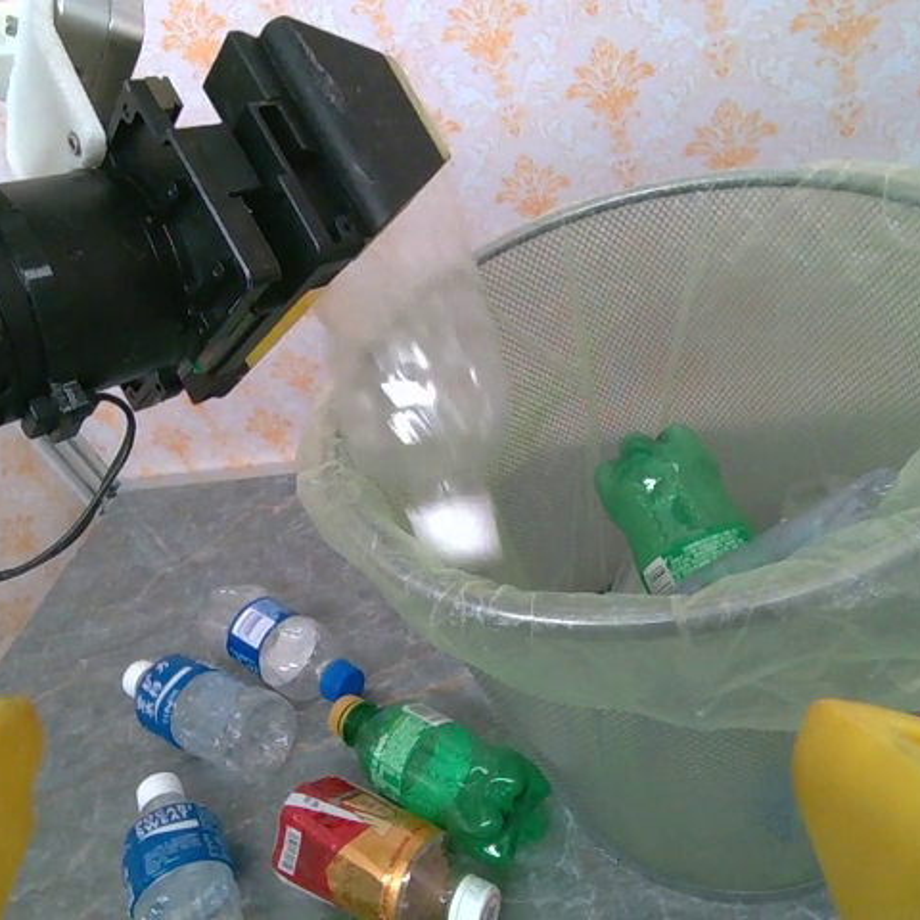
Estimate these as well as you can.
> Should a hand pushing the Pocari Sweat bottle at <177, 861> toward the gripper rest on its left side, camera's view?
yes
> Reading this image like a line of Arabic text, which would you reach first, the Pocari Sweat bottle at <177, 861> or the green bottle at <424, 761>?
the green bottle
